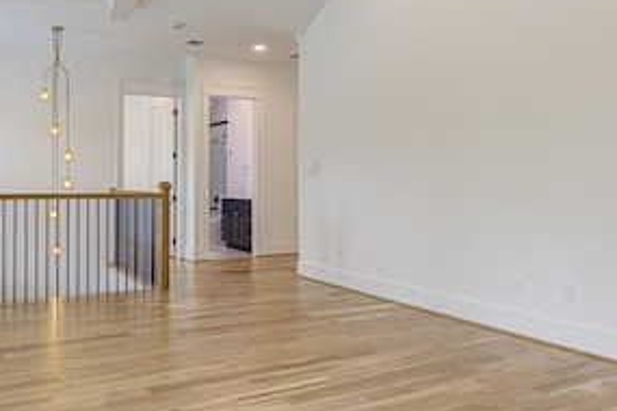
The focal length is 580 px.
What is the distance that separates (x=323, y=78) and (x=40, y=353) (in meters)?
3.88

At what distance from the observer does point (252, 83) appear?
8149 mm

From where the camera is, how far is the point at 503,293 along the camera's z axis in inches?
177

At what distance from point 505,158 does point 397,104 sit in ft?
3.87

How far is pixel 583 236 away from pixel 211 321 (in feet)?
8.72

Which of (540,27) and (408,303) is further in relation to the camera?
(408,303)

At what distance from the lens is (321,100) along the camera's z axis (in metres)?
6.15

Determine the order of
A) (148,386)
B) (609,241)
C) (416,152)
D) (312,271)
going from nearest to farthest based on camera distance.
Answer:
(148,386)
(609,241)
(416,152)
(312,271)

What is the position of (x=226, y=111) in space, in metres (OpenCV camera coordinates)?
(-1.64, -1.84, 10.92)

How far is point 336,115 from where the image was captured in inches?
234

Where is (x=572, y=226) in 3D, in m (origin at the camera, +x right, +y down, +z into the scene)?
(1.69, 0.11, 4.08)

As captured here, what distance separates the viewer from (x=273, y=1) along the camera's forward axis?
5.67 metres

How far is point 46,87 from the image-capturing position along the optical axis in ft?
23.0

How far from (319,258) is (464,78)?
98.9 inches

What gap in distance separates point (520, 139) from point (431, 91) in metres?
0.91

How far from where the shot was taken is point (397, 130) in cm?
527

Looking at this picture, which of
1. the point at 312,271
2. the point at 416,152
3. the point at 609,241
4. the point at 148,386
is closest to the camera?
the point at 148,386

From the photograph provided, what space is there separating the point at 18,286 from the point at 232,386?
5.25m

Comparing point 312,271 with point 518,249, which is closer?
point 518,249

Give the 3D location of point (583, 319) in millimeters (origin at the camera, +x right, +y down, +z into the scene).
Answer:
(1718, 701, 4047)

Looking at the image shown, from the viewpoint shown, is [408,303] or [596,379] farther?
[408,303]

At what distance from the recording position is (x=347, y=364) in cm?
361

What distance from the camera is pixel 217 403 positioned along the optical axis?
2.92m
